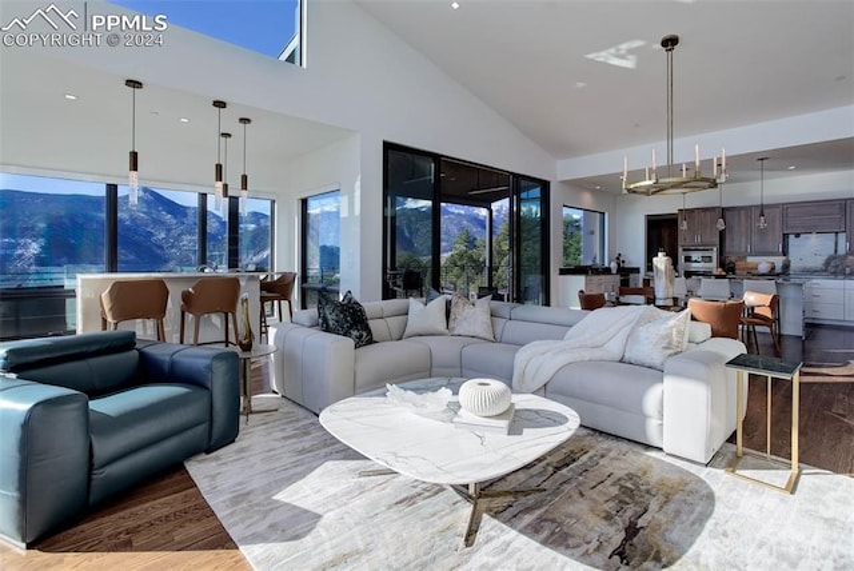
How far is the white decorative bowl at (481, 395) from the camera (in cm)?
203.9
